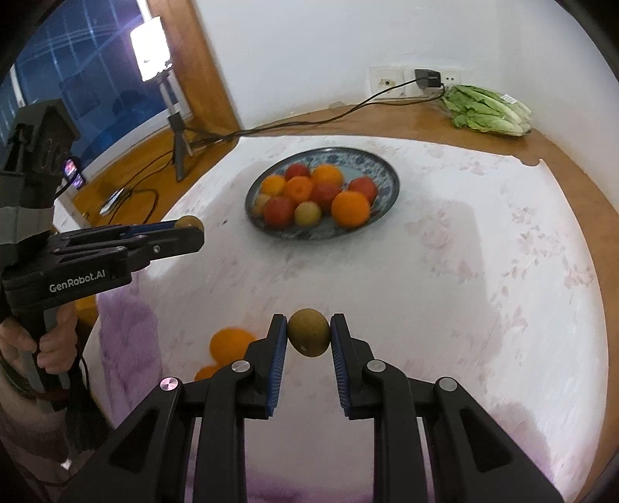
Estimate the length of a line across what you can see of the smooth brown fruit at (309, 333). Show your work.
Actual span ≈ 2.5 cm
Edge pixels: (309, 308), (309, 357)
Apparent span = 357 − 308 = 49 px
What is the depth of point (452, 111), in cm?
34.9
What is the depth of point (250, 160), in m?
0.378
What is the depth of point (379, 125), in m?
0.386
